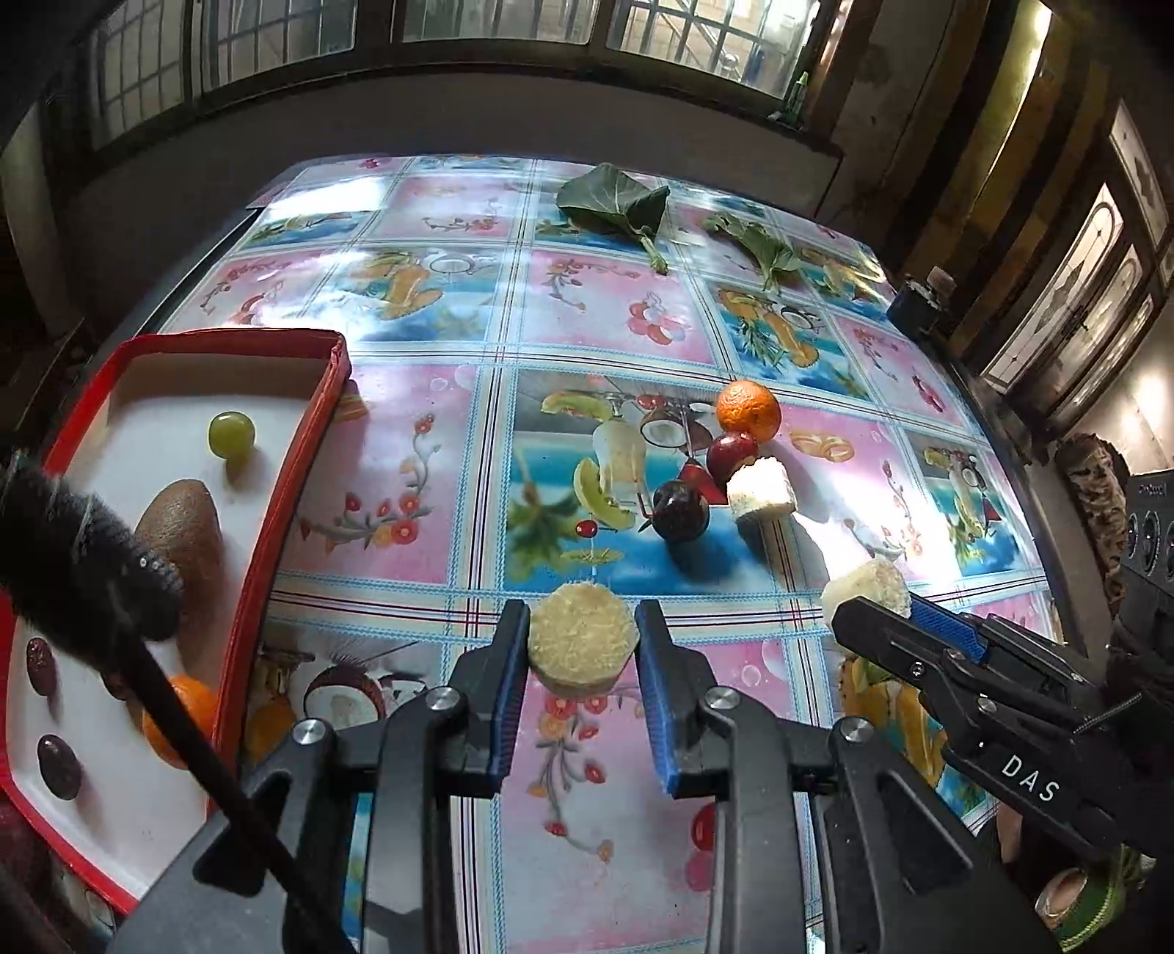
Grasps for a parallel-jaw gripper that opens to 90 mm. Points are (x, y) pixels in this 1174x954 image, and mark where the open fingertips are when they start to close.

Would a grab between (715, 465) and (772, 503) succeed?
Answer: No

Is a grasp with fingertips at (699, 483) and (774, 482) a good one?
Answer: Yes

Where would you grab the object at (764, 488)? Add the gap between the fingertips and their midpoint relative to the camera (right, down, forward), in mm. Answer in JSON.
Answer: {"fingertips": [[717, 422], [764, 568]], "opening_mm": 86, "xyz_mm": [78, -4, 214]}

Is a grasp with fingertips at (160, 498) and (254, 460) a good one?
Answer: No

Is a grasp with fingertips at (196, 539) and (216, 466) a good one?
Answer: No

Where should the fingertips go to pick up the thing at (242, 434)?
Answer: [[189, 492], [288, 406]]

